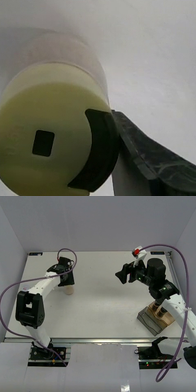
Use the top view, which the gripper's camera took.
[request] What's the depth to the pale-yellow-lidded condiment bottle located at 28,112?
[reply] 0.109 m
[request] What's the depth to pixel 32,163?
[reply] 0.114 m
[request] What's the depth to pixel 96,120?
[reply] 0.113 m
